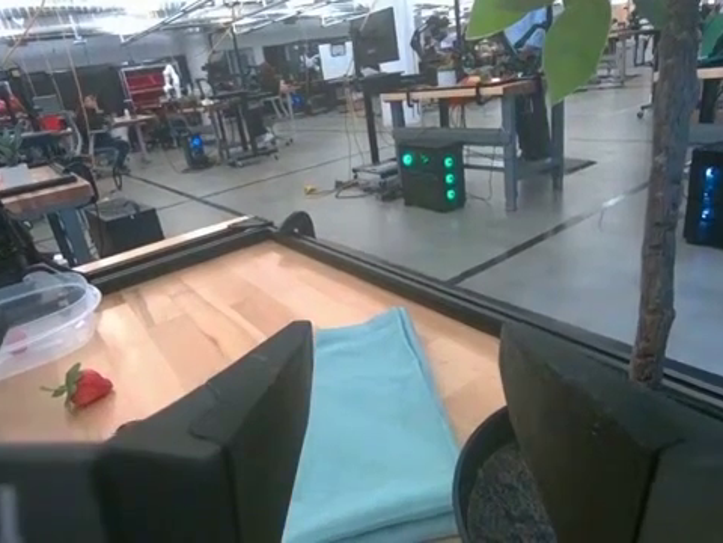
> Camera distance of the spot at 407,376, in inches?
Approx. 15.3 inches.
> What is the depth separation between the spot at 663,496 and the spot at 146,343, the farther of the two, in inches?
Approx. 19.2 inches.
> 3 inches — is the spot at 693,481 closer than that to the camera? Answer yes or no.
Yes.
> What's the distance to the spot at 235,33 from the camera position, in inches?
Approx. 171.8 inches.
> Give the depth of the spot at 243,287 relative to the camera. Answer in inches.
Approx. 25.9 inches.
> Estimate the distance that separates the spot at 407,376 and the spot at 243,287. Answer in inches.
Approx. 13.3 inches.
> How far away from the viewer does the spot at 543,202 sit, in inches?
Approx. 136.0 inches.
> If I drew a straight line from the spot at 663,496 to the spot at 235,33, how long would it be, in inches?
Approx. 195.0 inches.
